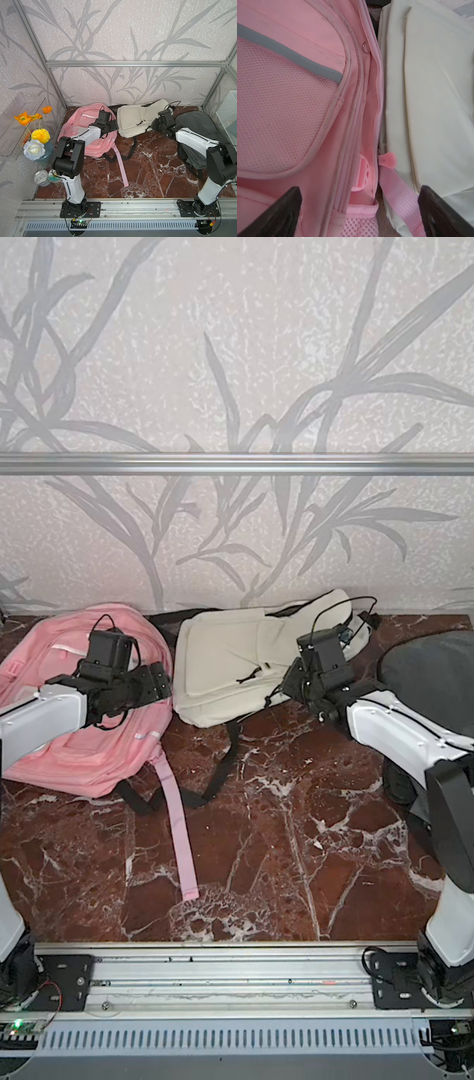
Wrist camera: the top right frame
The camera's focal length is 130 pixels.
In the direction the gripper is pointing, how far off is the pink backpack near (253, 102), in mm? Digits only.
27
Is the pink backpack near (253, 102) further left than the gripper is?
Yes
